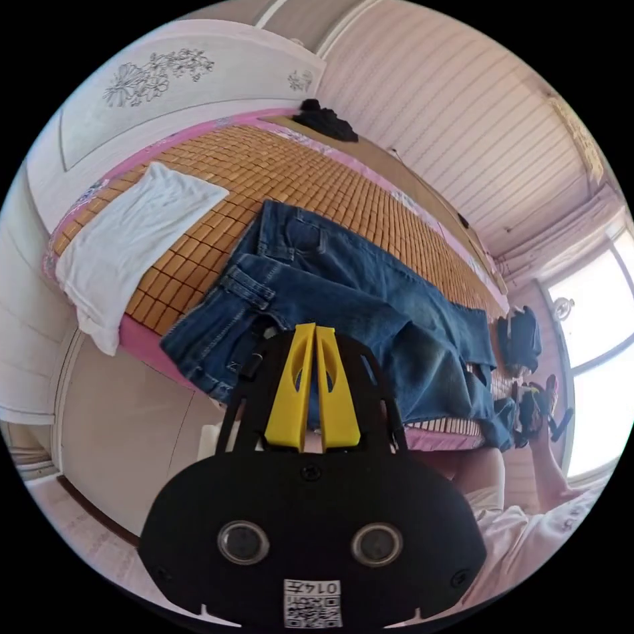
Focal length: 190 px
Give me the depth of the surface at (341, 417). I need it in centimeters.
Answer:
6.6 cm.
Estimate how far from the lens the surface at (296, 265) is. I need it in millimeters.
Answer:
312 mm.
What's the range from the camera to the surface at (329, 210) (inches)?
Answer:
17.7 in.
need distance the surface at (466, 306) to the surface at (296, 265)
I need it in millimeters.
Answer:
701 mm.
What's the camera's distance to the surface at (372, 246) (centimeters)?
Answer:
42.7 cm.
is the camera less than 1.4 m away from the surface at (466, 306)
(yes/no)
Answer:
Yes.
